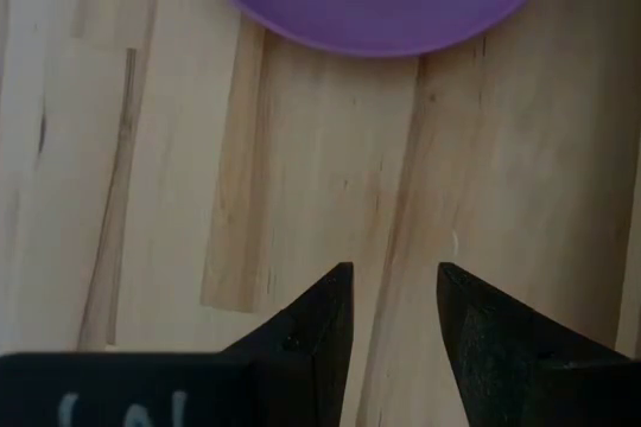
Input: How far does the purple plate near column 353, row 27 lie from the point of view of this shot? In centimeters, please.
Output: 18.3
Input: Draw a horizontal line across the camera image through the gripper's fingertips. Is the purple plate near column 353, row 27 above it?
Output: yes
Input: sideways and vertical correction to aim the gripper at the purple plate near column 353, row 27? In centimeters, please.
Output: left 1.7, up 7.8
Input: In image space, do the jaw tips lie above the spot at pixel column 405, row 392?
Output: yes
